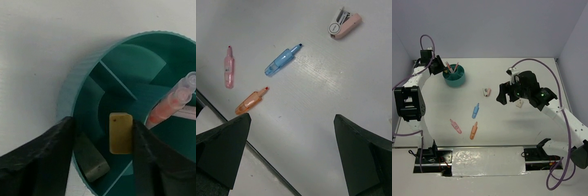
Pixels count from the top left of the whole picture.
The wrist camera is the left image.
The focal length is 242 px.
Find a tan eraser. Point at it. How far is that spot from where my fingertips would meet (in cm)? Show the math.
Where the fingertips would meet: pixel (101, 124), depth ≈ 14.9 cm
Tan eraser: pixel (121, 132), depth ≈ 14.2 cm
Ahead = object depth - fingertip depth = 14.2 - 14.9 = -0.7 cm
Right of the fingertips ≈ 1.2 cm
Down from the fingertips ≈ 0.4 cm
Total distance = sqrt(ahead^2 + right^2 + down^2) = sqrt((-0.7)^2 + 1.2^2 + 0.4^2) = 1.4 cm
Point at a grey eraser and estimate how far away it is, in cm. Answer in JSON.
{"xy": [92, 161], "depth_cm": 19.0}
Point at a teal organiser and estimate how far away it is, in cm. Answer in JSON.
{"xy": [131, 61], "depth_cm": 25.8}
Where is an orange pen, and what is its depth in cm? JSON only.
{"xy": [176, 98], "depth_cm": 12.4}
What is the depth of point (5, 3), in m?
0.229
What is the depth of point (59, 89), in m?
0.256
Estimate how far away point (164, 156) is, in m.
0.088
